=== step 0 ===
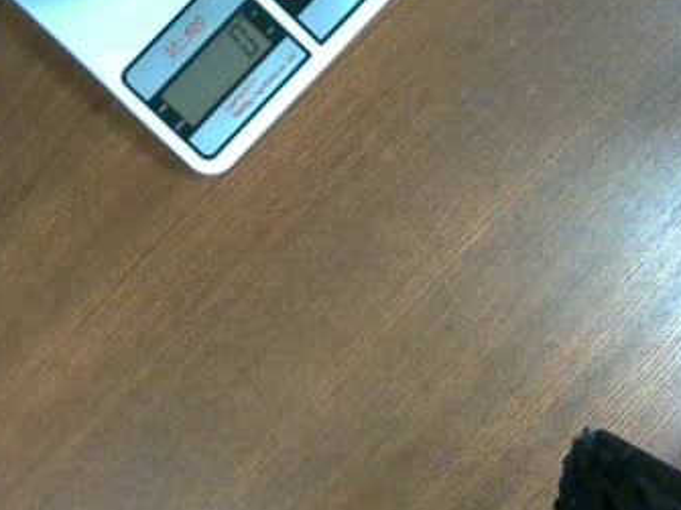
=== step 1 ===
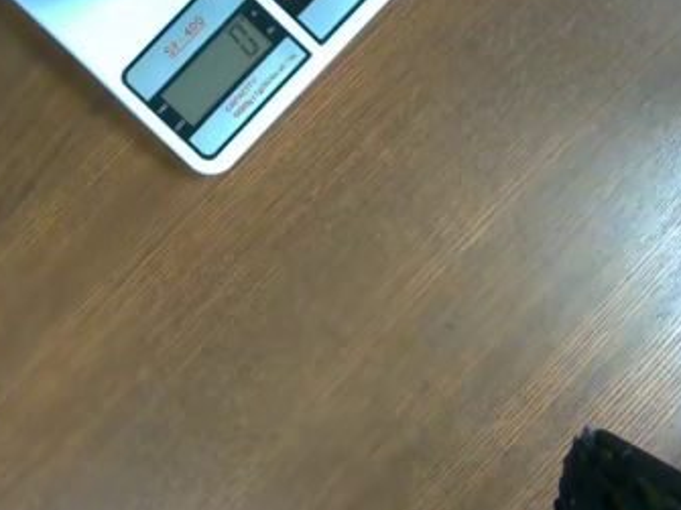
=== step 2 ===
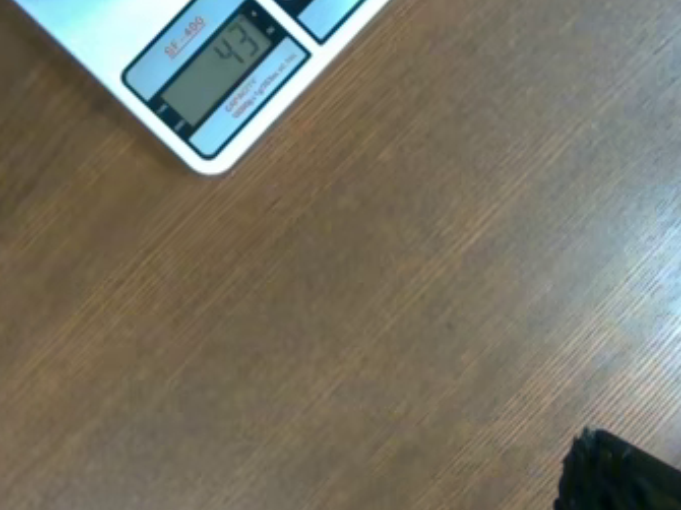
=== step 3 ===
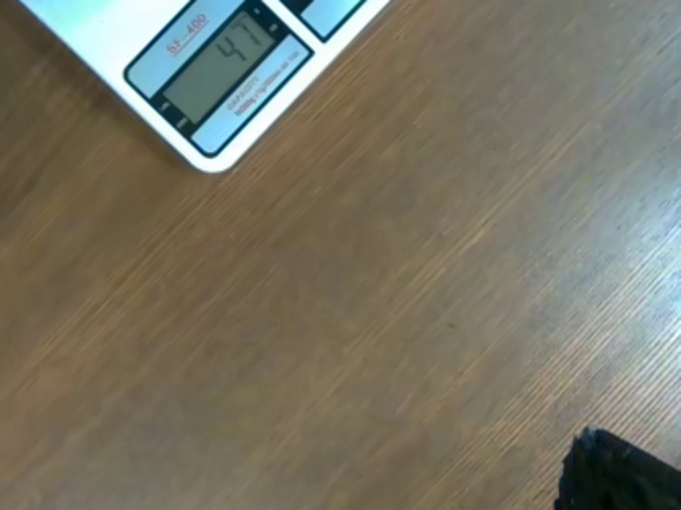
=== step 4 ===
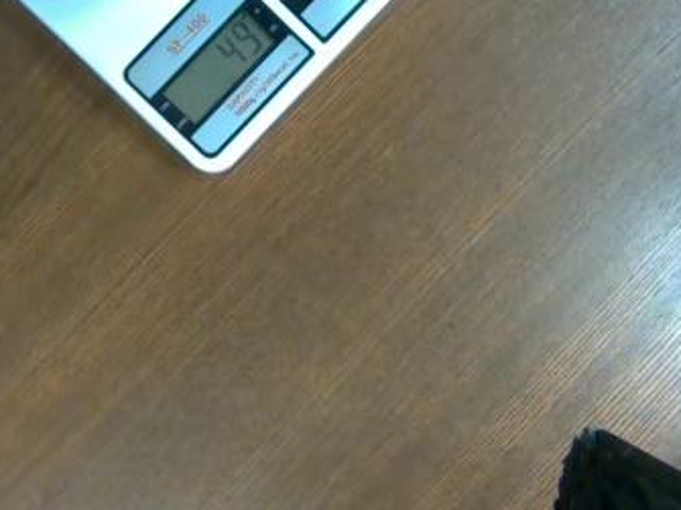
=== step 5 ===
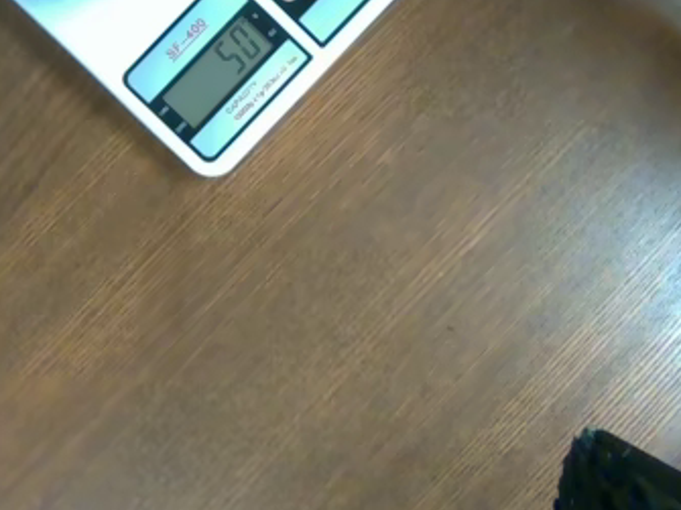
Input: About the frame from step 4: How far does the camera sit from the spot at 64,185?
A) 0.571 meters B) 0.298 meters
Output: B) 0.298 meters
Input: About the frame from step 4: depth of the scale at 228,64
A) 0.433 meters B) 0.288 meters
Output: B) 0.288 meters
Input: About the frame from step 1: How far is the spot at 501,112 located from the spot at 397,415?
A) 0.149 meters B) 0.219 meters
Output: A) 0.149 meters
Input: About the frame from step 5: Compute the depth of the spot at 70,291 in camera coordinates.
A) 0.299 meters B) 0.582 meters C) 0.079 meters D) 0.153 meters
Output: A) 0.299 meters
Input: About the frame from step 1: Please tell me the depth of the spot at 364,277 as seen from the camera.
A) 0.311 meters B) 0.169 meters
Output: A) 0.311 meters
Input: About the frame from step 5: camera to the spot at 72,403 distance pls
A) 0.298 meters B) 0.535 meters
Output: A) 0.298 meters
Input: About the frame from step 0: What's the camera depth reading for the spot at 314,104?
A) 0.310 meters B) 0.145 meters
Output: A) 0.310 meters
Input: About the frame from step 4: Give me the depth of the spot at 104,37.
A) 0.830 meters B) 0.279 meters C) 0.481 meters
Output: B) 0.279 meters
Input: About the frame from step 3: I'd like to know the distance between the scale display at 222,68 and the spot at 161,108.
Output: 0.033 meters
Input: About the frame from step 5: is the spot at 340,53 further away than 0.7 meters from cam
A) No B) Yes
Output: A) No
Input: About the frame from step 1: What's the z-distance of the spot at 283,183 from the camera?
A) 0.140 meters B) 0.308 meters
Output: B) 0.308 meters
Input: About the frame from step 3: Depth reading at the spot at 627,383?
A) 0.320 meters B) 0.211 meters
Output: A) 0.320 meters
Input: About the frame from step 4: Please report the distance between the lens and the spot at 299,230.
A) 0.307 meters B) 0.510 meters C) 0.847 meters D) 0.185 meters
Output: A) 0.307 meters
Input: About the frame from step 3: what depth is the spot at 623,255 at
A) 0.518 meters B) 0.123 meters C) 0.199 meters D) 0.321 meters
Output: D) 0.321 meters
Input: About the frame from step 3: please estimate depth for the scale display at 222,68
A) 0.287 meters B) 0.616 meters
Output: A) 0.287 meters
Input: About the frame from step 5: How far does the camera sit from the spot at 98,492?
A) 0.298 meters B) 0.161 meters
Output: A) 0.298 meters
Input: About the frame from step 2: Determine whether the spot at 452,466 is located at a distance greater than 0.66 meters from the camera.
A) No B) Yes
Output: A) No
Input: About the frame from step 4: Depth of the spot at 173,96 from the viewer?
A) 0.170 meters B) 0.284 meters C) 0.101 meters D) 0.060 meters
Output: B) 0.284 meters
